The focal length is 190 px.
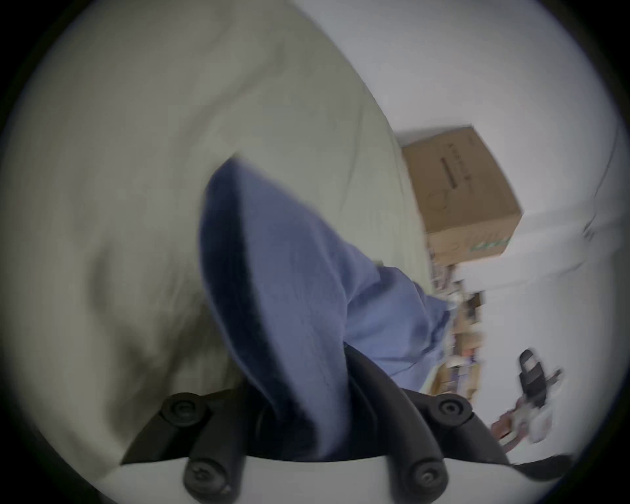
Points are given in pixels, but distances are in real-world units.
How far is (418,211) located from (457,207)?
185 mm

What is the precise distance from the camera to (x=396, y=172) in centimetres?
41.5

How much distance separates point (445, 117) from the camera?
668 millimetres

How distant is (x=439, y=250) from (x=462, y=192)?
0.32 m

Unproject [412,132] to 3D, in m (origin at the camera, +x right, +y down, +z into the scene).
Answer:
(0.548, -0.681, 0.816)

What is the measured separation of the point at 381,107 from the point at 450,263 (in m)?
0.99

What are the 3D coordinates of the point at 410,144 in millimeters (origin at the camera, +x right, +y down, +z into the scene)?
(570, -645, 900)

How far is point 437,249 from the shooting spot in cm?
81.7

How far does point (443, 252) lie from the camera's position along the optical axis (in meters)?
0.84

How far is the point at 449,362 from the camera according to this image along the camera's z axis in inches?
50.67

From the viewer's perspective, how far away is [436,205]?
0.71 m

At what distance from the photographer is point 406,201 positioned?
1.470ft

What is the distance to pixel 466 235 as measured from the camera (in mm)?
646

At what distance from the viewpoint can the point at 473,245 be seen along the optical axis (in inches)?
28.34

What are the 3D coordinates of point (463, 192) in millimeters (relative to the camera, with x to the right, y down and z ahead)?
(666, -272, 639)
